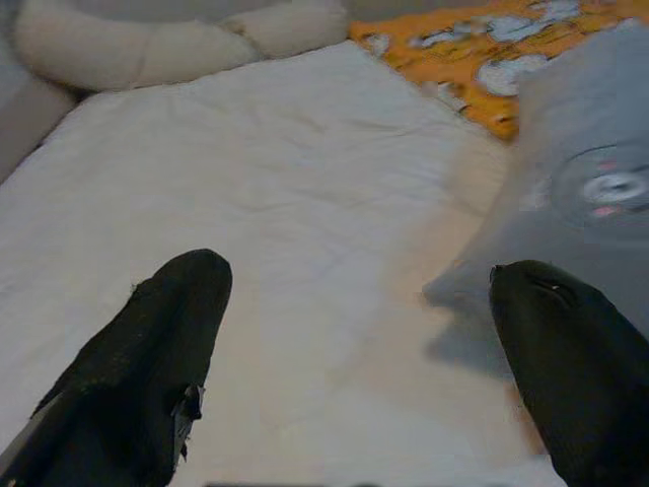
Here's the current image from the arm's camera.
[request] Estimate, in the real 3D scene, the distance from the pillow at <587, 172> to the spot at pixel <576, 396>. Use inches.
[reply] 8.8 in.
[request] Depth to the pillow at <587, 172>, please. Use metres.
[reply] 0.249 m.
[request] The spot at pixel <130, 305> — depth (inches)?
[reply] 2.9 in.
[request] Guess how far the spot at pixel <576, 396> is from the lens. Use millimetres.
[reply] 71 mm.
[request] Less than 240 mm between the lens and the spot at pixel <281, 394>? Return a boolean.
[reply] False
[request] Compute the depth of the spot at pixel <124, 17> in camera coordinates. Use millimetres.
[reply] 977 mm.
